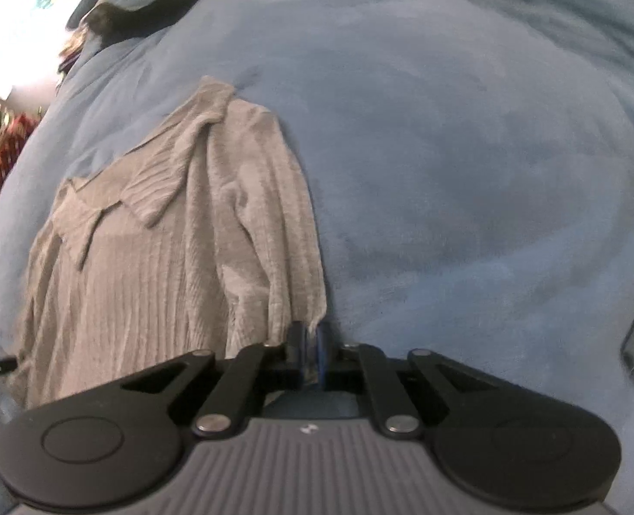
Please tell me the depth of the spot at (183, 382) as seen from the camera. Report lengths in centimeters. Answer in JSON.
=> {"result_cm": 8.0}
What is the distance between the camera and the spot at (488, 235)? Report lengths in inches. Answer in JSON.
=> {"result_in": 7.2}
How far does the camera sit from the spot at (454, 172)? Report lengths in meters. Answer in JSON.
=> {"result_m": 0.204}
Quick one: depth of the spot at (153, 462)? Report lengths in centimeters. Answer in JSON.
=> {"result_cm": 4.8}
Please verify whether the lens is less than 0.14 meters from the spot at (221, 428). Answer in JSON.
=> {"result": true}
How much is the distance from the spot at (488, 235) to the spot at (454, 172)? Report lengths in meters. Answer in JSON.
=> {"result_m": 0.051}
